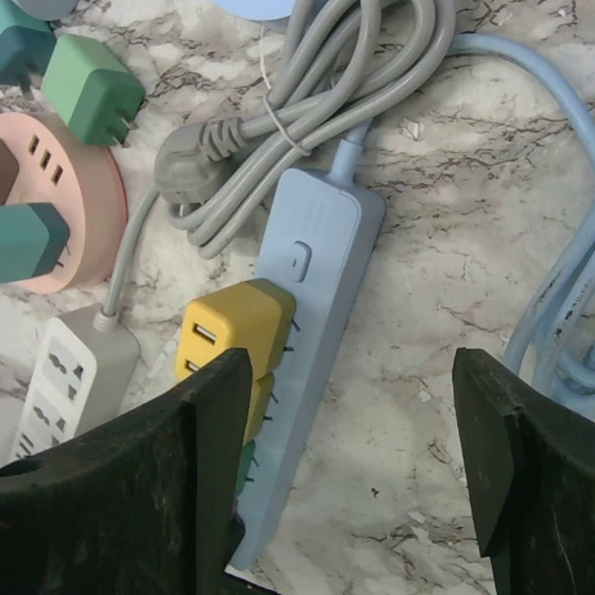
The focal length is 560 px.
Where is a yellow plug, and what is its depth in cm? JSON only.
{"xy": [240, 317], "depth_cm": 22.5}
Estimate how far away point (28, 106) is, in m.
0.354
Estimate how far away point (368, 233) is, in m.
0.245
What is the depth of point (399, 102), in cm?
24.1
